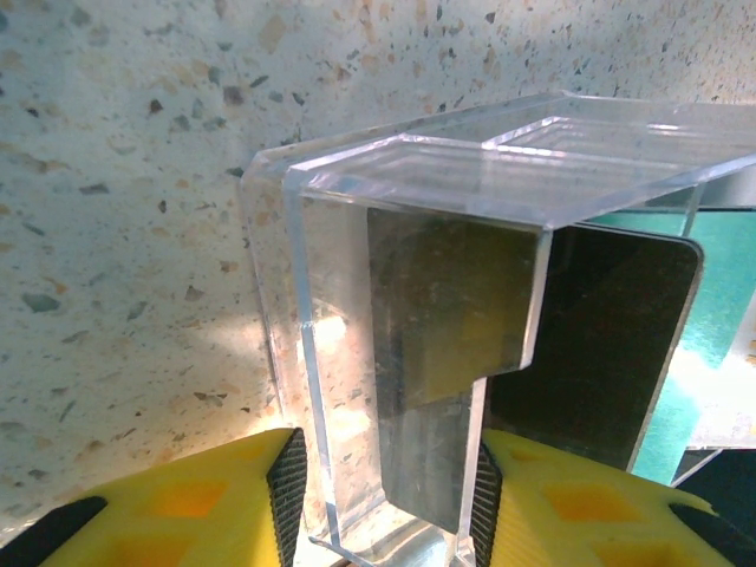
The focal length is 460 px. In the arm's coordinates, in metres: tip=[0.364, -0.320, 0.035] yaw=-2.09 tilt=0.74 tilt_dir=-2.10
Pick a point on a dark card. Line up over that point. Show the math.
Dark card: at (614, 343)
Spot straight below the gripper: (322, 398)
Gap right in the image ≈ 0.036 m
Gap up in the image ≈ 0.023 m
Image right, in the arm's axes = (cos(yaw), sin(yaw)) = (cos(-2.09), sin(-2.09)) = (-0.496, -0.868)
Image up, in the arm's axes = (-sin(yaw), cos(yaw)) = (0.868, -0.496)
Move = gap right × image right + gap up × image up = 0.036 × (-0.496, -0.868) + 0.023 × (0.868, -0.496) = (0.002, -0.043) m
Target = tip + move = (0.364, -0.320) + (0.002, -0.043) = (0.366, -0.363) m
Distance to move = √(0.002² + (-0.043)²) = 0.043 m
Lined up to begin with (within 0.02 m)? 0.043 ≥ 0.02, so no
